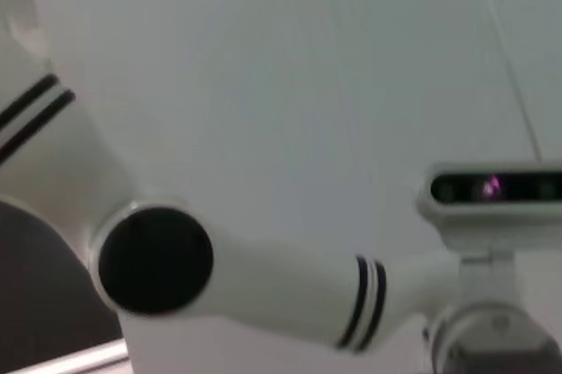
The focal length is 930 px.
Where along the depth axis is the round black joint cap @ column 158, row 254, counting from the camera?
Approximately 50.6 centimetres.
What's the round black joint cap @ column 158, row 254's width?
I'd put it at 5.9 centimetres.
